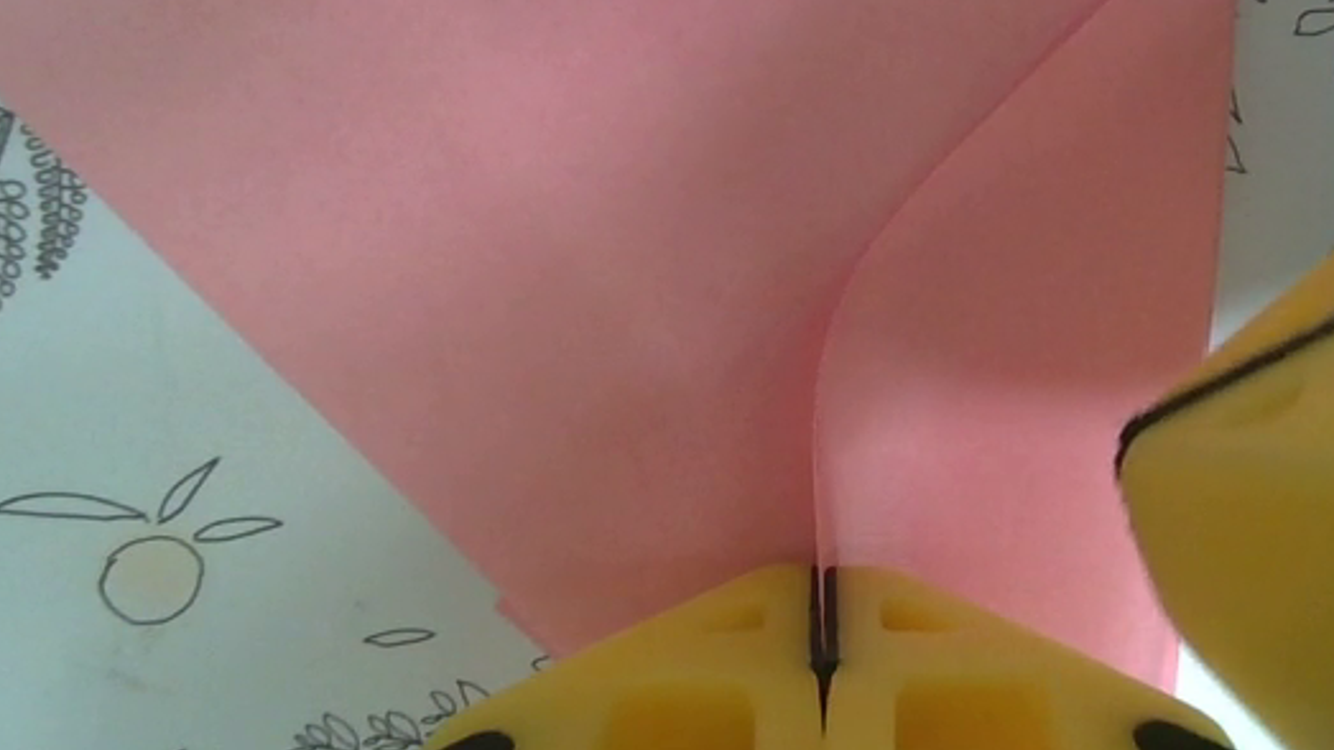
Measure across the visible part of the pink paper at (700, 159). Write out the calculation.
Real size ≈ 10.2 cm
Endpoints: (70, 159), (1220, 159)
Size in the image = 1220 - 70 = 1150 px
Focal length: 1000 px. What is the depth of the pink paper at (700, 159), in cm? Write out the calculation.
Depth = focal length * real size / size in the image = 1000 * 10.2 / 1150 = 8.9 cm
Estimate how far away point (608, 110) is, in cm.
8.8
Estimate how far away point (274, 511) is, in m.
0.087
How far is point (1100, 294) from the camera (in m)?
0.096
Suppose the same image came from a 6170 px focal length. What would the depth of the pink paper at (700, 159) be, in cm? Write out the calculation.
Depth = focal length * real size / size in the image = 6170 * 10.2 / 1150 = 54.7 cm
